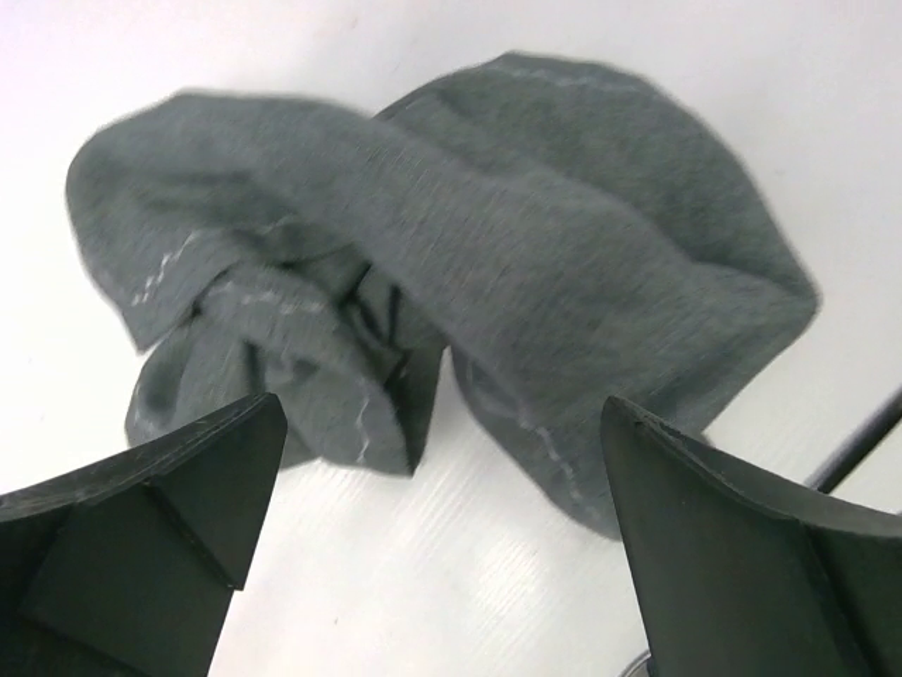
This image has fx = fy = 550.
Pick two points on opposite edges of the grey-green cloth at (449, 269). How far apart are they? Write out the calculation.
Physical size: about 33.1 cm
Endpoints: (68, 196), (796, 336)
Apparent size = sqrt((796 - 68)^2 + (336 - 196)^2) = 741 px
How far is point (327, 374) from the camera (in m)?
0.256
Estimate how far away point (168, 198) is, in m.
0.262
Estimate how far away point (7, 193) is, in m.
0.302
